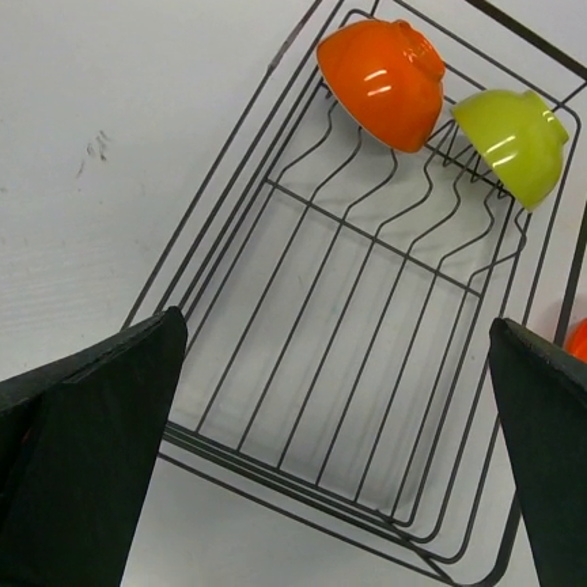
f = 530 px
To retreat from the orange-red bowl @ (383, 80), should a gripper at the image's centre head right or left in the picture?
left
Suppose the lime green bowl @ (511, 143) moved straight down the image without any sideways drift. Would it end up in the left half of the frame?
no
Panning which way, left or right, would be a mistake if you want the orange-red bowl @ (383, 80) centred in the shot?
left
